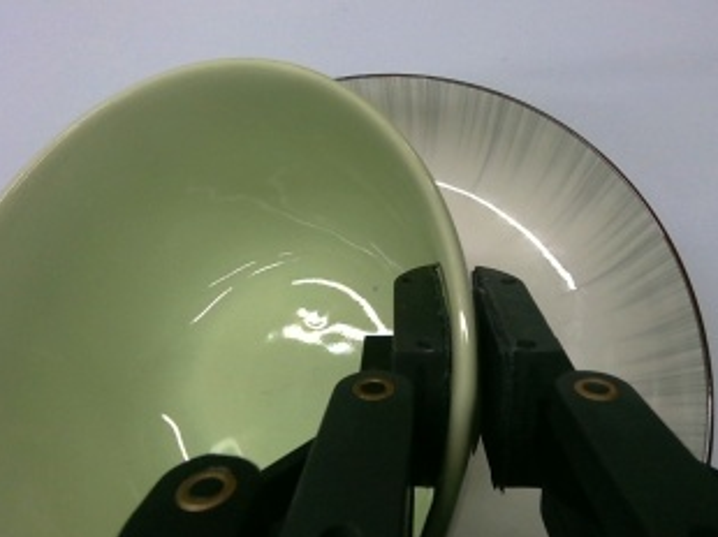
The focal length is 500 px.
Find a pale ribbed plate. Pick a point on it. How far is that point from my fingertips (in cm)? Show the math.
Where the fingertips would meet: pixel (450, 316), depth ≈ 11.2 cm
Pale ribbed plate: pixel (557, 223), depth ≈ 14.6 cm
Ahead = object depth - fingertip depth = 14.6 - 11.2 = 3.4 cm
Right of the fingertips ≈ 3.4 cm
Down from the fingertips ≈ -2.4 cm
Straight-line distance = sqrt(ahead^2 + right^2 + down^2) = sqrt(3.4^2 + 3.4^2 + (-2.4)^2) = 5.4 cm
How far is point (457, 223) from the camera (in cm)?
15.9
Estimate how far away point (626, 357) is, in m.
0.131
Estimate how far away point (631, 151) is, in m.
0.167
